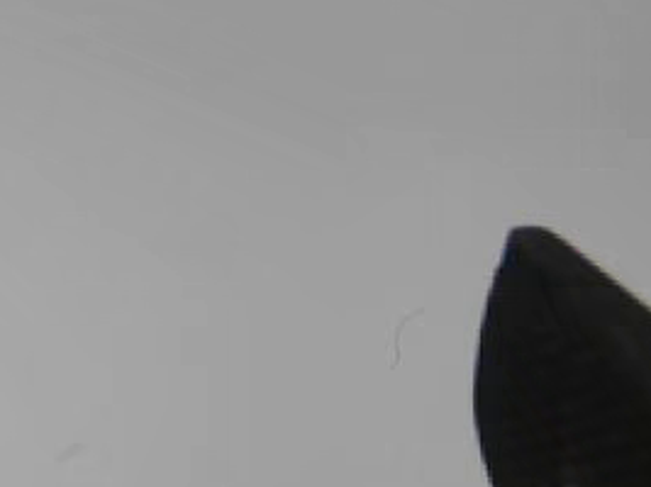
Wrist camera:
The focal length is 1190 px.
Of the point at (562,300) and the point at (98,10), the more distant from the viewpoint is the point at (98,10).
From the lens, the point at (354,247) is about 37.3 centimetres away.
The z-distance from the camera to the point at (447,432) is 34.8 centimetres.
Relative to the camera, the point at (279,110) sits at a depth of 39.5 centimetres.
From the lens, the point at (369,312) is about 36.3 centimetres away.
The actual distance between the point at (447,432) and the point at (369,312) is close to 4.0 centimetres.
